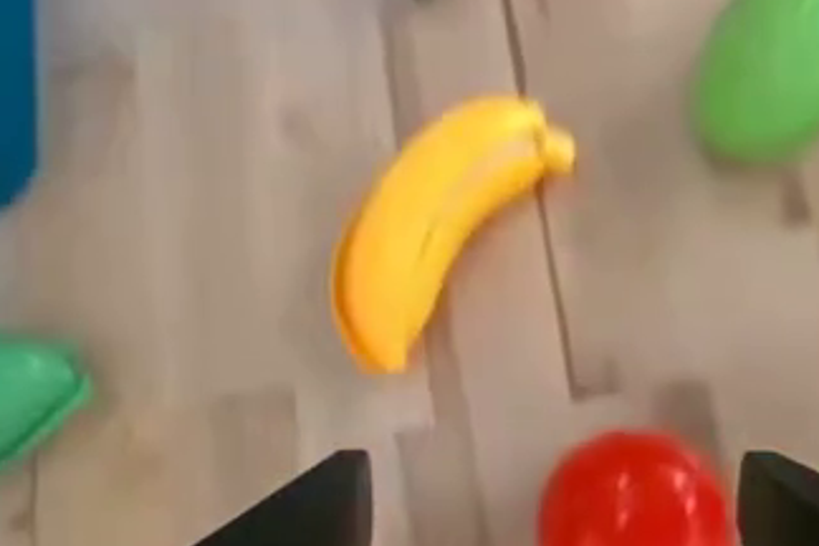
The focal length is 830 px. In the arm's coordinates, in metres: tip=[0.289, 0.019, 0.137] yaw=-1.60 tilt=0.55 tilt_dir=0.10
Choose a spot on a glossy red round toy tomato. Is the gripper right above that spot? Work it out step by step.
Glossy red round toy tomato: pixel (635, 542)
Where the gripper would land: (571, 496)
Gap right in the picture ≈ 0.017 m
Gap up in the picture ≈ -0.012 m
Picture right, in the arm's axes = (cos(yaw), sin(yaw)) = (cos(-1.60), sin(-1.60)) = (-0.029, -1.000)
Picture up, in the arm's axes = (-sin(yaw), cos(yaw)) = (1.000, -0.029)
Move = gap right × picture right + gap up × picture up = 0.017 × (-0.029, -1.000) + (-0.012) × (1.000, -0.029) = (-0.012, -0.017) m
Goal = tip + move = (0.289, 0.019) + (-0.012, -0.017) = (0.277, 0.002) m
Length of the move = √((-0.012)² + (-0.017)²) = 0.021 m
Lined up (within 0.02 m)? 0.021 ≥ 0.02, so no
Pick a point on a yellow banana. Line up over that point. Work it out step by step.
Yellow banana: pixel (489, 147)
Where the gripper would land: (571, 496)
Gap right in the picture ≈ -0.024 m
Gap up in the picture ≈ 0.101 m
Picture right, in the arm's axes = (cos(yaw), sin(yaw)) = (cos(-1.60), sin(-1.60)) = (-0.029, -1.000)
Picture up, in the arm's axes = (-sin(yaw), cos(yaw)) = (1.000, -0.029)
Move = gap right × picture right + gap up × picture up = -0.024 × (-0.029, -1.000) + 0.101 × (1.000, -0.029) = (0.102, 0.021) m
Goal = tip + move = (0.289, 0.019) + (0.102, 0.021) = (0.391, 0.040) m
Length of the move = √(0.102² + 0.021²) = 0.104 m
Lined up to begin with (within 0.02 m)? 0.104 ≥ 0.02, so no
